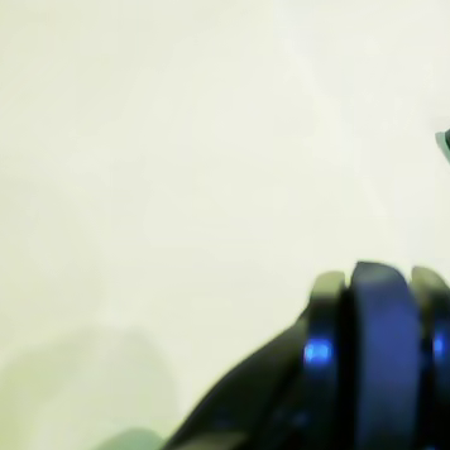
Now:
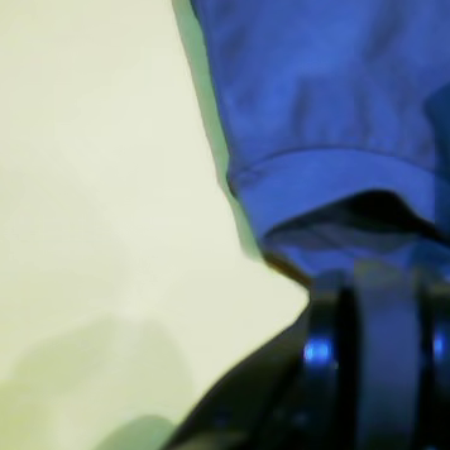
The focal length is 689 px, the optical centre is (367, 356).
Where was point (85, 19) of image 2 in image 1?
[70, 35]
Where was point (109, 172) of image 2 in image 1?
[93, 186]
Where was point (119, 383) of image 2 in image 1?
[104, 394]
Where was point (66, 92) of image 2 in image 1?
[51, 107]
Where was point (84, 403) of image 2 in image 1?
[68, 415]
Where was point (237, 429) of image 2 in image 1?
on the gripper
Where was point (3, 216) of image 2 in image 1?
out of view
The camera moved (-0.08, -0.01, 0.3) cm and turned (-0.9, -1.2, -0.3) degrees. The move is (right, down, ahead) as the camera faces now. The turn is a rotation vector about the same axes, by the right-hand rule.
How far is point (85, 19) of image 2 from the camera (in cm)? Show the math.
In image 1: (70, 35)
Lens distortion: small
Corrected for the turn = (70, 35) rotated by (0.9, 1.2, 0.3) degrees = (87, 23)
Shift in y = 23 - 19 = 4 px, too small to triangulate
Estimated depth ≈ 20.1 cm
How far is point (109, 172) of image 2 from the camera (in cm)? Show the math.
In image 1: (93, 186)
Lens distortion: small
Corrected for the turn = (93, 186) rotated by (0.9, 1.2, 0.3) degrees = (109, 175)
Shift in y = 175 - 172 = 3 px, too small to triangulate
Estimated depth ≈ 19.3 cm
